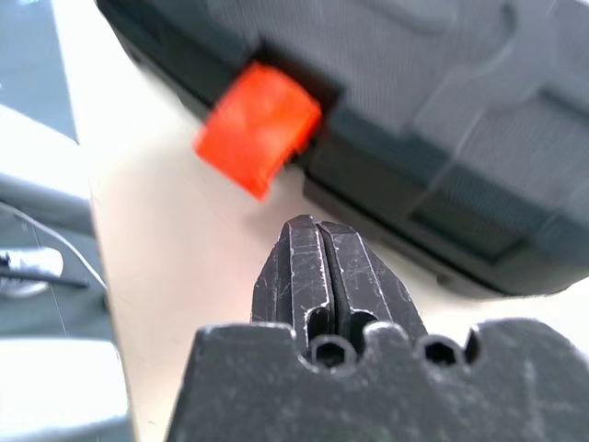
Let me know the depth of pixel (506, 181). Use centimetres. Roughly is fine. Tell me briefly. 10 centimeters or so.
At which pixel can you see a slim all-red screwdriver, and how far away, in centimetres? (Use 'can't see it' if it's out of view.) can't see it
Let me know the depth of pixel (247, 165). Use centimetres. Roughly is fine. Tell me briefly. Somewhere near 11 centimeters.
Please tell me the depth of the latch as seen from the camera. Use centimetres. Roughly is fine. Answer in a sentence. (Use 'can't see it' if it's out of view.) The latch sits about 11 centimeters away.
